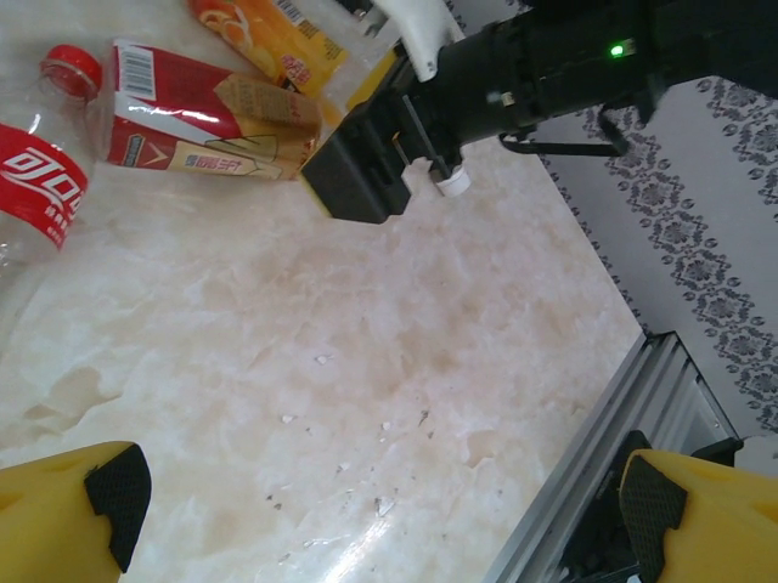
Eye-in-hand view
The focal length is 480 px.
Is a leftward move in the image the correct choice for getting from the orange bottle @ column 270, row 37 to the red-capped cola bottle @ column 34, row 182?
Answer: yes
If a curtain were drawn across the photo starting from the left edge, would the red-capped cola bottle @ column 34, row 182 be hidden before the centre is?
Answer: yes
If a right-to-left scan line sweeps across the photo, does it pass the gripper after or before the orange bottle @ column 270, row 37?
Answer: before
